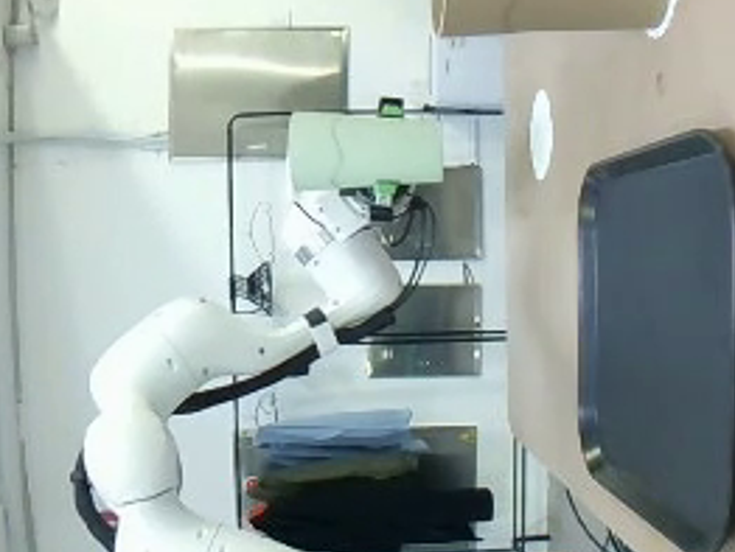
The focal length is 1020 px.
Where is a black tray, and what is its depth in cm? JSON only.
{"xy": [663, 211], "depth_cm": 67.1}
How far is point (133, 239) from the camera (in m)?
4.333
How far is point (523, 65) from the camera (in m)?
1.125
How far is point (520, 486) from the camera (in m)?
4.375
